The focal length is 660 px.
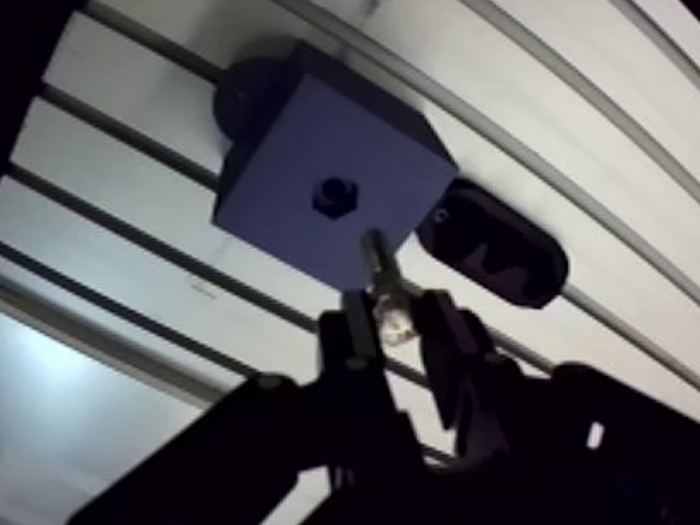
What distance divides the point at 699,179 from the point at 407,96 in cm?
19.2

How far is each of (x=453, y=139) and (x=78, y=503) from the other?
36.4cm

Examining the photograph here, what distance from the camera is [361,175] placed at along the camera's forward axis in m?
0.26

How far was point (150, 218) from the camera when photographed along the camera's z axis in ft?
1.11

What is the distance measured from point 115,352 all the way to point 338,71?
216mm

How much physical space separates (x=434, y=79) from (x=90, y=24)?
171mm

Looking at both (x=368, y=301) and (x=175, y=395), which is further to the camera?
(x=175, y=395)

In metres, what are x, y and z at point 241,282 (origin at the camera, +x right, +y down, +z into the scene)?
(-0.061, 0.011, 0.368)

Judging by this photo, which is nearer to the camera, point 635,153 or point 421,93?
point 421,93

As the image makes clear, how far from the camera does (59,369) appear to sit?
1.213ft

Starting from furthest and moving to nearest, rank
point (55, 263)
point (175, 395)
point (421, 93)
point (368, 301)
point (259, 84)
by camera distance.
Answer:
point (175, 395), point (55, 263), point (421, 93), point (259, 84), point (368, 301)

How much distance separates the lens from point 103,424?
39.5cm

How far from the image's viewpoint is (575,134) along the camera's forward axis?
339 millimetres

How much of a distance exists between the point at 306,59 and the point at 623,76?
17.7 cm

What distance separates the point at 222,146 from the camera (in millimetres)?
326

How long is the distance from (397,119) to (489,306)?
0.16m

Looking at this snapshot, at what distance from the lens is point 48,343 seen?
35.9 cm

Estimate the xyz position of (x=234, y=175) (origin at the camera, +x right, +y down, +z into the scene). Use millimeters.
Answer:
(-48, -36, 271)

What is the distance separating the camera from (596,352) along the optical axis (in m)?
0.42

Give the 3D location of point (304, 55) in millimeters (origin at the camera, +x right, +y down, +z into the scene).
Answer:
(-19, -89, 274)

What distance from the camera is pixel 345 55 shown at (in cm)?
30.8

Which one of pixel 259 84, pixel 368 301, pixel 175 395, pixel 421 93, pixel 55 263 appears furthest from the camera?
pixel 175 395

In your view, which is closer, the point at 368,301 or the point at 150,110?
the point at 368,301
